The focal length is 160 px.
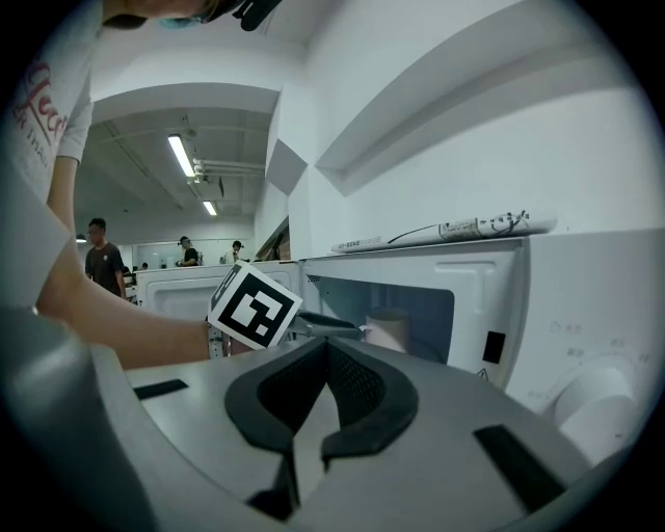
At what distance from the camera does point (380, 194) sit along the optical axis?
581 millimetres

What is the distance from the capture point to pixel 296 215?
892 millimetres

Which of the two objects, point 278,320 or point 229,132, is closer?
point 278,320

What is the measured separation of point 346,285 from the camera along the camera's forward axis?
1.380 feet

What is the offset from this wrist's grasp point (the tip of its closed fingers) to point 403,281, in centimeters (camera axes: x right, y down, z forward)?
(7.0, -3.7, 2.5)

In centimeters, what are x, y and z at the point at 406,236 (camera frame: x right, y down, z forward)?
(7.0, -2.5, 13.8)

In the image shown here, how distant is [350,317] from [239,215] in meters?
5.60

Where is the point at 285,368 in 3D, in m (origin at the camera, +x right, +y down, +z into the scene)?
(-0.022, 0.050, 0.064)

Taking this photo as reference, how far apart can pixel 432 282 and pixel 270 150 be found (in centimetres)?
108.6

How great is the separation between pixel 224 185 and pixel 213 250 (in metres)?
2.24

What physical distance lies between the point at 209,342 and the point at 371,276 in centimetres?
19.0

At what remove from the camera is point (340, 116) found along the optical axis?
48.5cm

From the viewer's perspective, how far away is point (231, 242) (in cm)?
459.0

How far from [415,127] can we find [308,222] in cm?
58.4

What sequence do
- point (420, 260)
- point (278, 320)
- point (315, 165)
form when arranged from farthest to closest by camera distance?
point (315, 165) > point (278, 320) > point (420, 260)

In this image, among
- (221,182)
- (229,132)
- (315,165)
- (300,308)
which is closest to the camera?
(300,308)

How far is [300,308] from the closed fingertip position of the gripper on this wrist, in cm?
25.4

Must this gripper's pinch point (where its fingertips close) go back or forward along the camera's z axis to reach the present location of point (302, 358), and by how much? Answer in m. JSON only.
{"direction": "back", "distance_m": 0.029}

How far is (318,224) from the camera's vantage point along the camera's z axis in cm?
71.4

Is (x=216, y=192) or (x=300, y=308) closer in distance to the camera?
(x=300, y=308)

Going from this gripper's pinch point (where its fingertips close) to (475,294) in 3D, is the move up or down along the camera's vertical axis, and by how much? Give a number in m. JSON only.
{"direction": "up", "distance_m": 0.032}

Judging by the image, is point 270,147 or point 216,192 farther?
point 216,192

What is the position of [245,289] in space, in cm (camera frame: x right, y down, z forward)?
(-7.9, 2.5, 13.2)

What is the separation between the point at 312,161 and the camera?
28.00 inches

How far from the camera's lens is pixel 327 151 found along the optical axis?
1.978 ft

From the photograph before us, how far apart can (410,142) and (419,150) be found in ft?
0.16

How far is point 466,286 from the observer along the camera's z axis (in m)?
0.09
